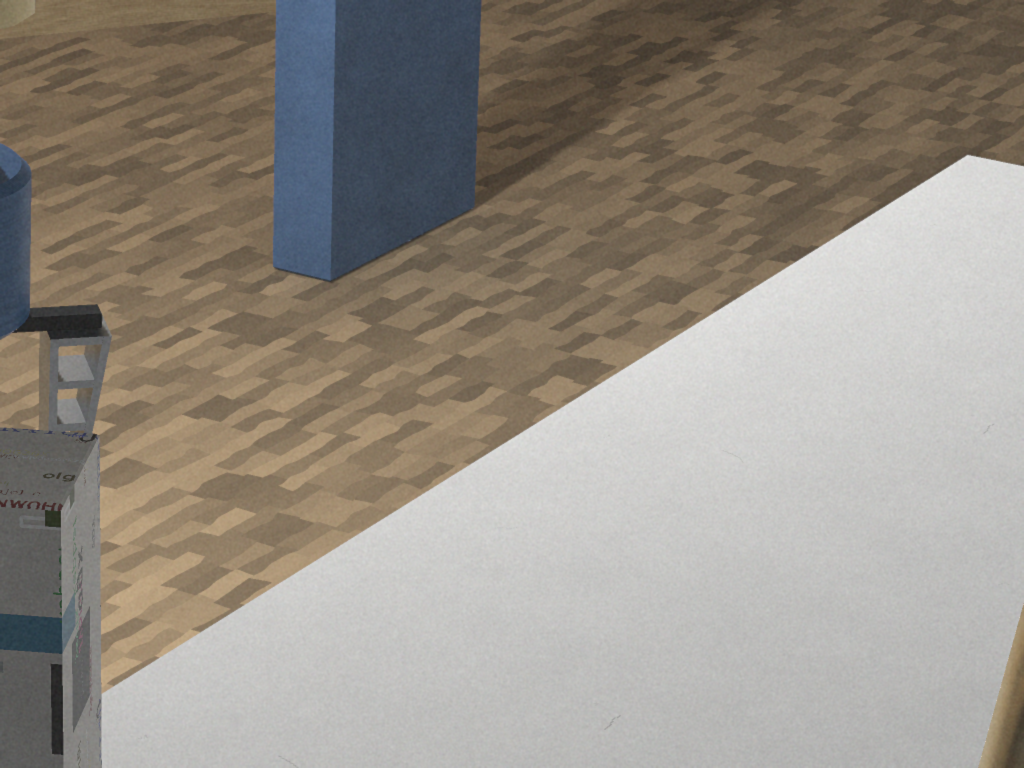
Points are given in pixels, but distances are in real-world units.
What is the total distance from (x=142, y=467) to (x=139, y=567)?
0.22 metres

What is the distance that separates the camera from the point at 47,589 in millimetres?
999

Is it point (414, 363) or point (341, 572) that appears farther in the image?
point (414, 363)

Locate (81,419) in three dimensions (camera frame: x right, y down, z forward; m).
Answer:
(-0.163, 0.013, 1.387)

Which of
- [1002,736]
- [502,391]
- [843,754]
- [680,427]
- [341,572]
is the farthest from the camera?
[502,391]

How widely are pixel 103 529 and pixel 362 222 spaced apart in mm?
730

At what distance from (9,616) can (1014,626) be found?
723 millimetres

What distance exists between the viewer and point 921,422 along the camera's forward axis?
6.067ft

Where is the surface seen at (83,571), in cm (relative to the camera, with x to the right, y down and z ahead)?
(-12.0, 5.3, 102.9)

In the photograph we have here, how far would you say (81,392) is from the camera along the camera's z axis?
4.578 ft

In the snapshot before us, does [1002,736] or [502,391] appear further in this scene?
[502,391]

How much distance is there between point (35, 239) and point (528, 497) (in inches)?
89.06

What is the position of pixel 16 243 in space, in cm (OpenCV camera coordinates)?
(-18.0, -5.1, 133.2)

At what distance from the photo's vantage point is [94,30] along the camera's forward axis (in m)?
4.68

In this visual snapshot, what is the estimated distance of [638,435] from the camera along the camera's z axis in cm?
182.0

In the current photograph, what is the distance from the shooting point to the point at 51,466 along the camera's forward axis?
3.334 feet

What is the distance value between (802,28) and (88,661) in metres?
3.83

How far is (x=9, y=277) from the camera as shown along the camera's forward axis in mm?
1334

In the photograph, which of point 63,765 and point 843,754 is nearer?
point 63,765

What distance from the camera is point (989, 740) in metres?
0.99

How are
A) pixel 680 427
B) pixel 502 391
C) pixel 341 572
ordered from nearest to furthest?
pixel 341 572, pixel 680 427, pixel 502 391

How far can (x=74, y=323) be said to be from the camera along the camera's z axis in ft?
4.50

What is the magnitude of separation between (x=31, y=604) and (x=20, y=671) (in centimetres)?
2.1
